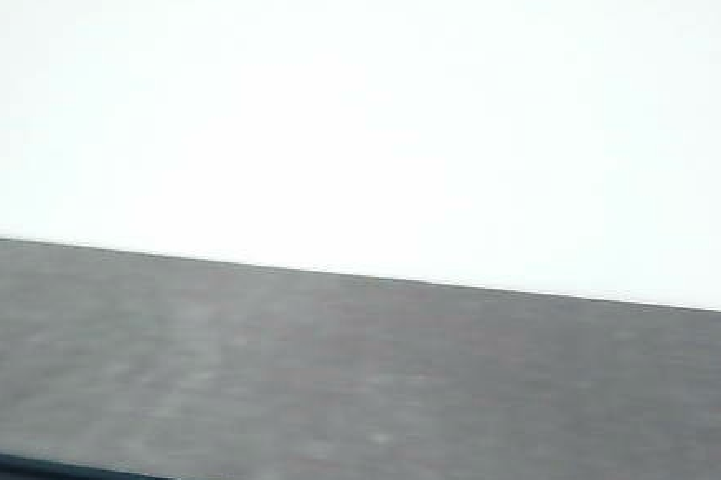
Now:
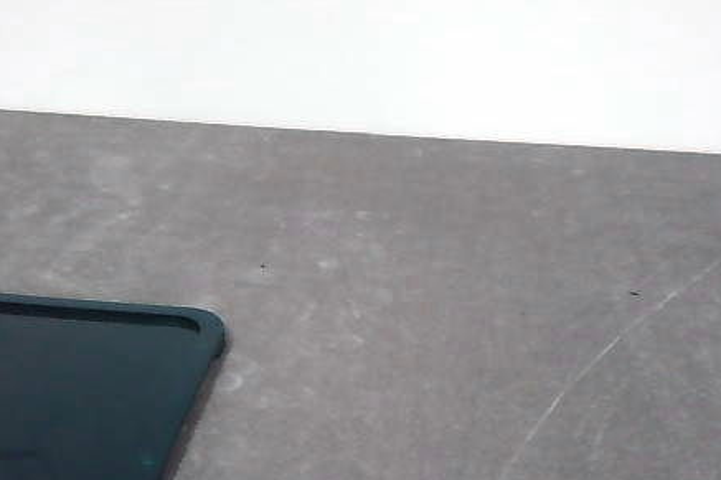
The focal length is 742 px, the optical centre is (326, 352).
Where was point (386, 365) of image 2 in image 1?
out of view
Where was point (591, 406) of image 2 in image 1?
out of view
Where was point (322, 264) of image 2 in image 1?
[376, 438]
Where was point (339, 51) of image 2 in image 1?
[401, 212]
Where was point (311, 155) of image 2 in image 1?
[371, 307]
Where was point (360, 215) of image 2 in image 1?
[413, 380]
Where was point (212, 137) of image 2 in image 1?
[282, 284]
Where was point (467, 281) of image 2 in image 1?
[509, 463]
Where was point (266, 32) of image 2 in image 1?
[336, 193]
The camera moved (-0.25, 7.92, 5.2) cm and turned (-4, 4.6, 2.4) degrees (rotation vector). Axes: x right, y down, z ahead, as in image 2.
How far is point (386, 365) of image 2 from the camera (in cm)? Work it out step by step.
Same point in image 1: out of view, so can't triangulate
Depth ≈ 37.6 cm
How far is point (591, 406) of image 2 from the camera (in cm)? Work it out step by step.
Same point in image 1: out of view, so can't triangulate
Depth ≈ 35.2 cm
